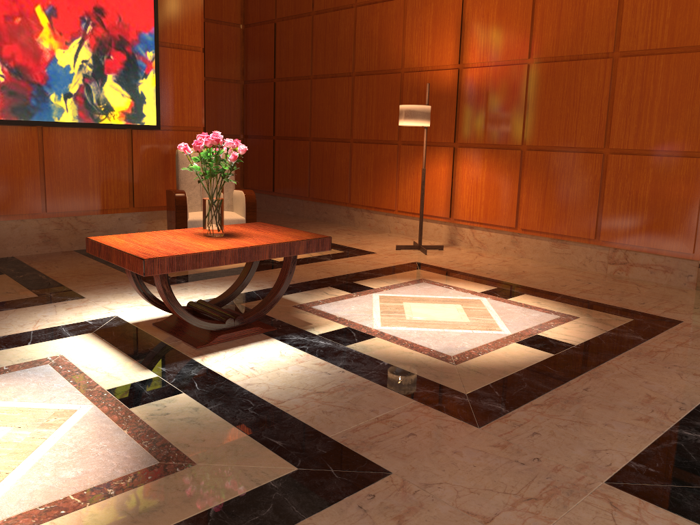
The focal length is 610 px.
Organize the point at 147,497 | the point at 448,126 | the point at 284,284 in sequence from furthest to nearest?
1. the point at 448,126
2. the point at 284,284
3. the point at 147,497

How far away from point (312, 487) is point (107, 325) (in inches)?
80.5

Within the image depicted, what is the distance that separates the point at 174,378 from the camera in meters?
2.79

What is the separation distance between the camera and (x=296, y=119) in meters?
8.25

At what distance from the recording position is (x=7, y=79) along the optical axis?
4.96m

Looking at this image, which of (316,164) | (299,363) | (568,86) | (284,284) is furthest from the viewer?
(316,164)

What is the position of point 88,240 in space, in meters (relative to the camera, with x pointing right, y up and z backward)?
(-1.42, -0.01, -3.28)

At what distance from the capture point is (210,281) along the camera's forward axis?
15.1 feet

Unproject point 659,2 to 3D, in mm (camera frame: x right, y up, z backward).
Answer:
(2452, 1870, -4802)

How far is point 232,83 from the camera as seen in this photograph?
898cm

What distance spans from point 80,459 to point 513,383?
1.87m

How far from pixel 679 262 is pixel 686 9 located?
1.97m

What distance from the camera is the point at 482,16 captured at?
236 inches

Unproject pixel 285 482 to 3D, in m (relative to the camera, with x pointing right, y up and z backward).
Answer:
(-0.21, -0.80, -1.98)

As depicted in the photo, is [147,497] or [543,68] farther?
[543,68]

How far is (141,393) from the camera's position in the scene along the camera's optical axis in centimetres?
262

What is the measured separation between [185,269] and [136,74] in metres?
3.43

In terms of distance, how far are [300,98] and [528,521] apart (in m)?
6.99

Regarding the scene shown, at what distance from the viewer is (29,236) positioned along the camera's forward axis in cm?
534

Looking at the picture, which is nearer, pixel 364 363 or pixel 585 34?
pixel 364 363

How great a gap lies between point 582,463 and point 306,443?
995mm

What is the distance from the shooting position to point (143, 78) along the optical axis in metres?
5.74

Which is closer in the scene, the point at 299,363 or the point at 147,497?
the point at 147,497
